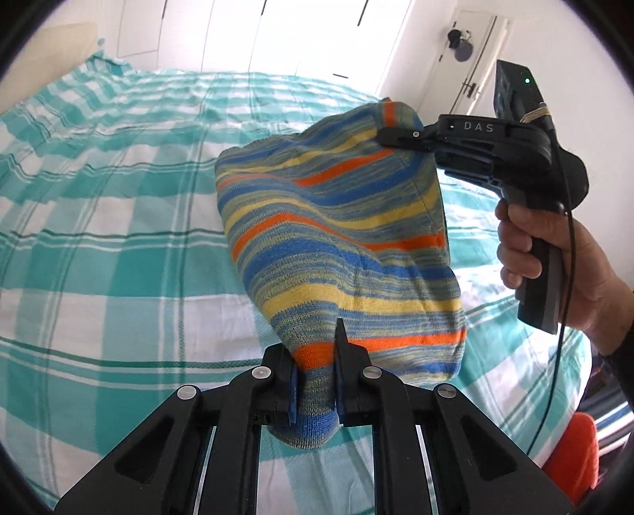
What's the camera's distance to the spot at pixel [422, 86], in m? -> 2.16 metres.
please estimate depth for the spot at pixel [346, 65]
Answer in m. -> 1.60 metres.
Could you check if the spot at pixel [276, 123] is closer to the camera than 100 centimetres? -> Yes.
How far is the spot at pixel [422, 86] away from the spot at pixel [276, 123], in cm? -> 276 centimetres.
